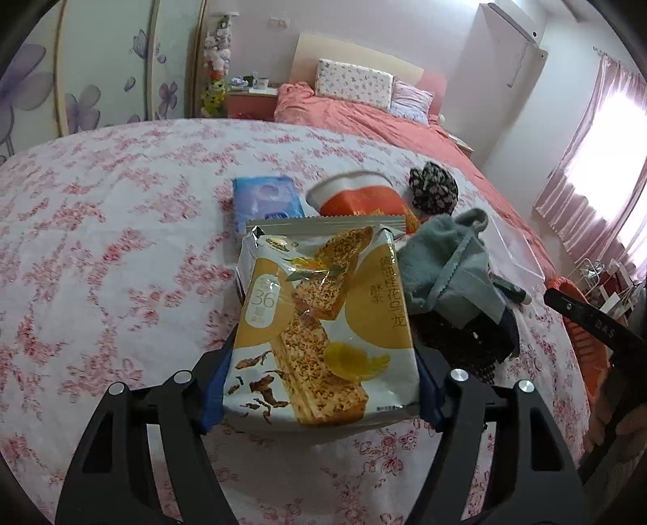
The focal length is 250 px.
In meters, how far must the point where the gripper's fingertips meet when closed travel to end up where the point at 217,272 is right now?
0.080

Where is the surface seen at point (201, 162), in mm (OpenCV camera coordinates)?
(-136, -114, 241)

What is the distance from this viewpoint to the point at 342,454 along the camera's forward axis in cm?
10.1

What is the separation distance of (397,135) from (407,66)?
1.069 metres

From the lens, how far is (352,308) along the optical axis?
0.333 feet

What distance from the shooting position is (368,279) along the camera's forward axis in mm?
109

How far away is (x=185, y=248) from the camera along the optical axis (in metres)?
0.162

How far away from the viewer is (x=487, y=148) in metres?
2.454

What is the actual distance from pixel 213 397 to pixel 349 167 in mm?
298

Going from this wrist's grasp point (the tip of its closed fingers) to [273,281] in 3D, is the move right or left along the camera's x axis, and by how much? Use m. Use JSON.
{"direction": "left", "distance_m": 0.022}

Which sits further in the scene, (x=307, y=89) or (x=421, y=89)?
(x=421, y=89)

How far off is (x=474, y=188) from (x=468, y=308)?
1.250 feet

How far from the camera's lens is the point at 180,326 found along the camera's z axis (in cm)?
12.5

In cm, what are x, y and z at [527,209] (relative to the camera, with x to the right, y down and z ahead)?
(231.6, -60.8, 205.5)

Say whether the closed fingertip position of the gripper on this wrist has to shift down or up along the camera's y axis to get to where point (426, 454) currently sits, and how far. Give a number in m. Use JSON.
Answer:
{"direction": "down", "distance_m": 0.078}

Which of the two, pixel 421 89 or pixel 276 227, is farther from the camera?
pixel 421 89

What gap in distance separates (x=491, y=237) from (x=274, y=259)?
315 mm

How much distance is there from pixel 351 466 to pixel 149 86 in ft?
5.997

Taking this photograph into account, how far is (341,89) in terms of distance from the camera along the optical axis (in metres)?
1.662

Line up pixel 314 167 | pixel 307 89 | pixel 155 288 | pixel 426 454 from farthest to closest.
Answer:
pixel 307 89 → pixel 314 167 → pixel 155 288 → pixel 426 454

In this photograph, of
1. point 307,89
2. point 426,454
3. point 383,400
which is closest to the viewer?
point 383,400

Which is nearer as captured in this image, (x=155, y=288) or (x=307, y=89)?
(x=155, y=288)

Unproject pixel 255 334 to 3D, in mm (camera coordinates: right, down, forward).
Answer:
(-26, 28, 93)

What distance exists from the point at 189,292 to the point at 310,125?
122.5 cm

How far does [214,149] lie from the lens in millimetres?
267

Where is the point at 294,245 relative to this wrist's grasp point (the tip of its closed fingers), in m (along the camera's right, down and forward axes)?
(-0.015, -0.045, 0.004)

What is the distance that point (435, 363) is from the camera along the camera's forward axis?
80 millimetres
